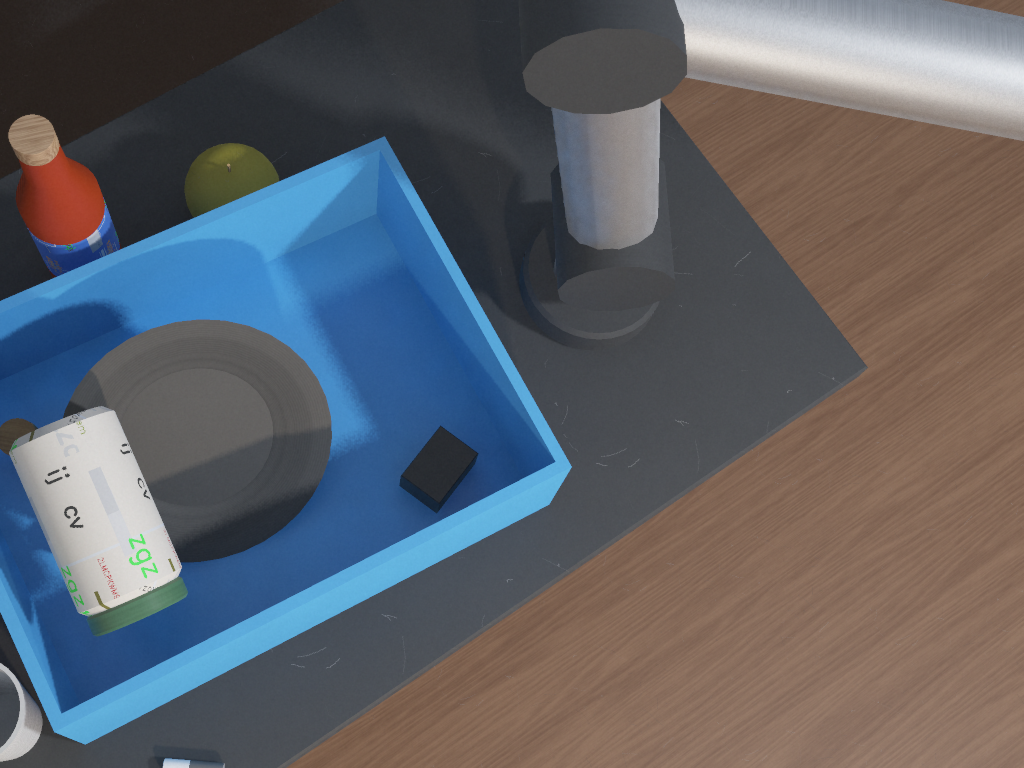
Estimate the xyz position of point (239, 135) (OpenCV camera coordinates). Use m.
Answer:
(-0.236, -0.215, 1.215)

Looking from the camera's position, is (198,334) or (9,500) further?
(9,500)

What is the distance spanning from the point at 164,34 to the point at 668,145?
60.6 centimetres

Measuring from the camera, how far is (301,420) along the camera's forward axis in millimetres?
1073

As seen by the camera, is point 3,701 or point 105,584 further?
point 3,701

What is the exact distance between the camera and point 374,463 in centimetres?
113.4

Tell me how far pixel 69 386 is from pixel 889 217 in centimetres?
152.8

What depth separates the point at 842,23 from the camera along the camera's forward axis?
2.557 feet

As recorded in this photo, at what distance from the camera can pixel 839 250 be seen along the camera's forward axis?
7.370 feet

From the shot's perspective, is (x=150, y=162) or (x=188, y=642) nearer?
(x=188, y=642)

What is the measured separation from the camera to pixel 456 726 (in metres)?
1.946

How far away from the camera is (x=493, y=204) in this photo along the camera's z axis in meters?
1.222

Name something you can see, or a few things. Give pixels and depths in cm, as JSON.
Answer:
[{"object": "block", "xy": [438, 469], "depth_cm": 110.3}, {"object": "bottle", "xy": [59, 200], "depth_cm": 99.9}]

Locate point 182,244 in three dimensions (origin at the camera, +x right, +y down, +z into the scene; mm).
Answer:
(-251, -106, 1067)

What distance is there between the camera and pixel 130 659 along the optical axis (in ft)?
3.493

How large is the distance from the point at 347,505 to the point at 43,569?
237mm

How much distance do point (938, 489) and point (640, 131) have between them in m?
1.411

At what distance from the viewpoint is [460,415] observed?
115.5cm
